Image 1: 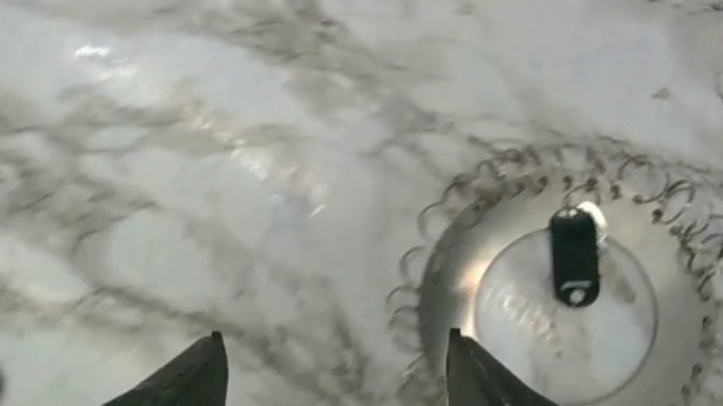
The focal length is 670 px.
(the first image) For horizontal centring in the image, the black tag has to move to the left.
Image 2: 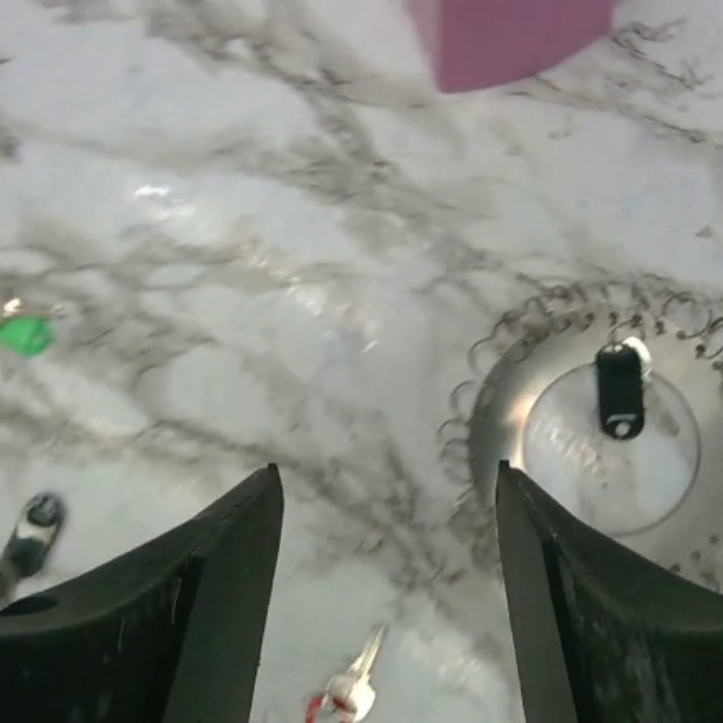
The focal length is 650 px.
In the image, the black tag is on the right.
